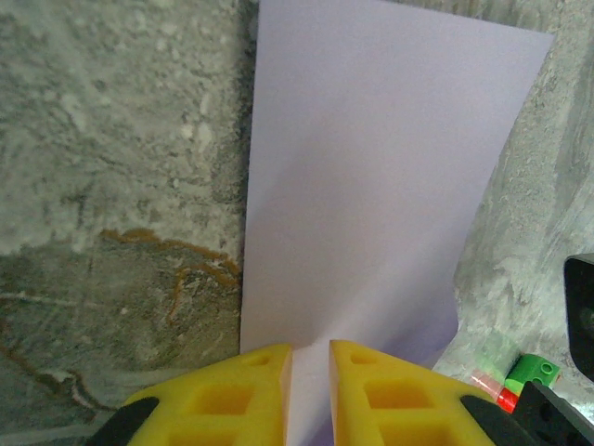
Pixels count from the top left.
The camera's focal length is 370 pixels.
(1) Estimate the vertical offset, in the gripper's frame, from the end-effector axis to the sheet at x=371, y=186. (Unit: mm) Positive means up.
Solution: 42
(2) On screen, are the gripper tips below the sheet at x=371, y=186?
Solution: yes
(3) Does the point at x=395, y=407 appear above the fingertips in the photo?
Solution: no
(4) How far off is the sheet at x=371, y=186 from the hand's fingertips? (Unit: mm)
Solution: 47
